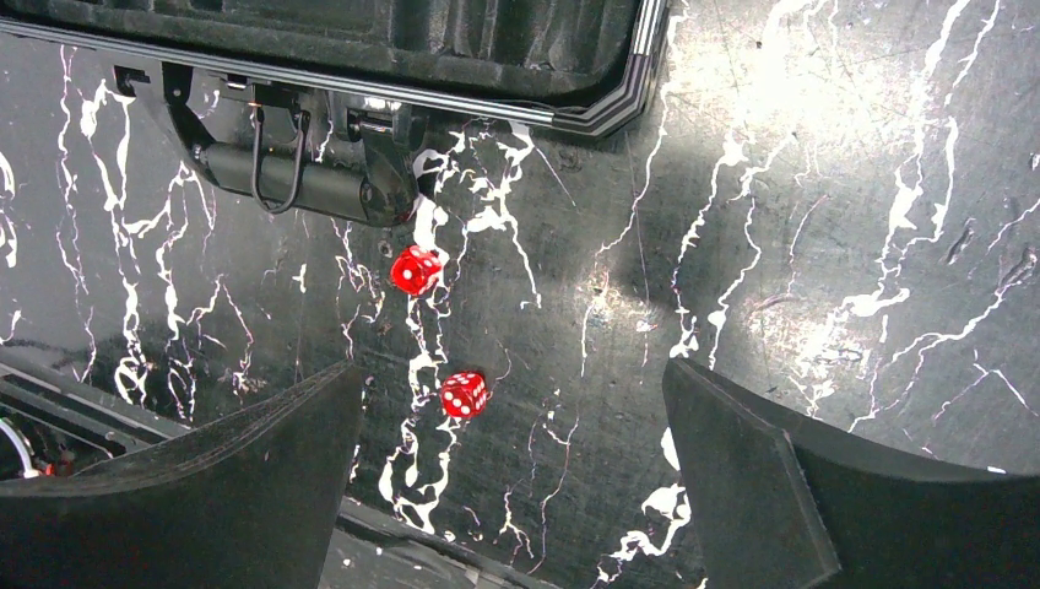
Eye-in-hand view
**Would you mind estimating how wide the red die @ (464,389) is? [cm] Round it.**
roughly 2 centimetres

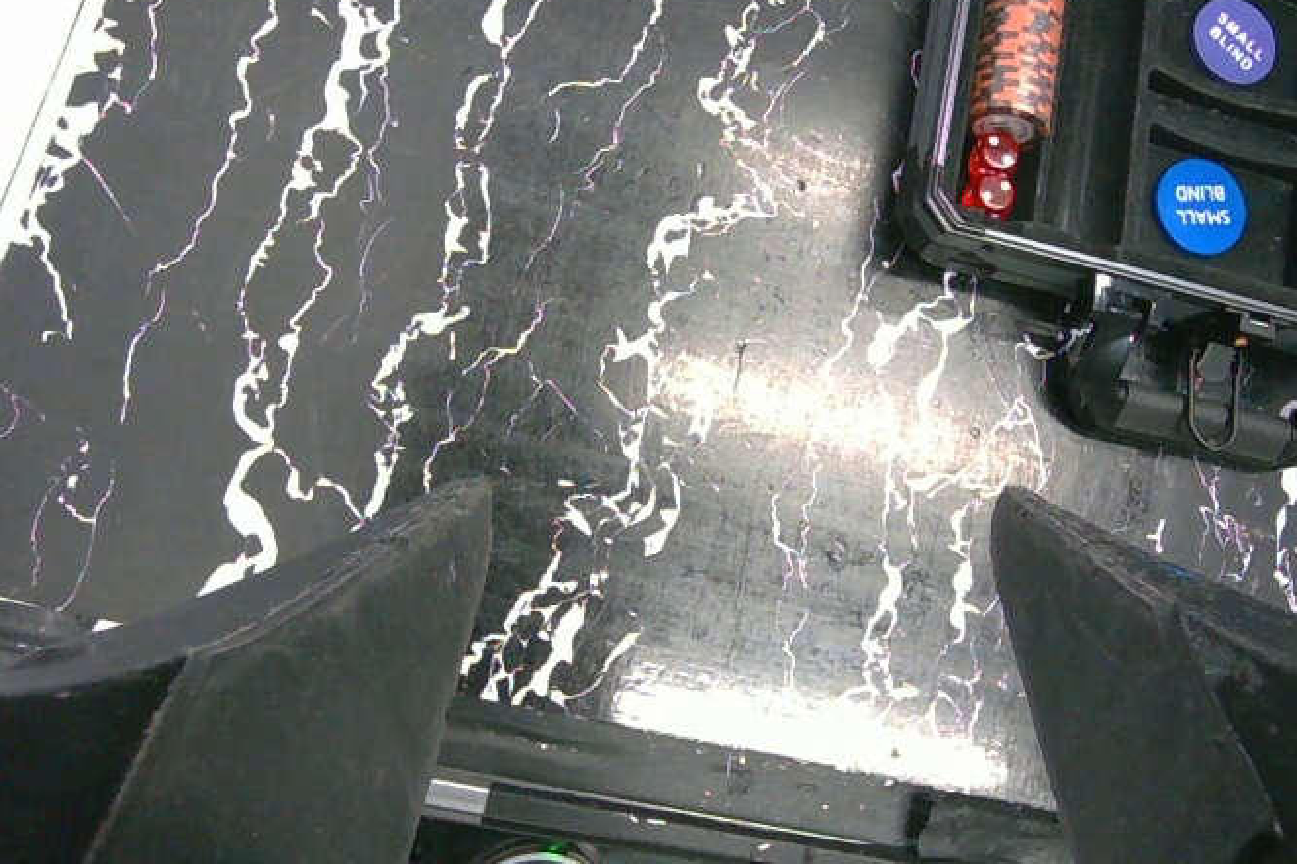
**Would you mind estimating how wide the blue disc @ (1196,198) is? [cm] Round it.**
roughly 5 centimetres

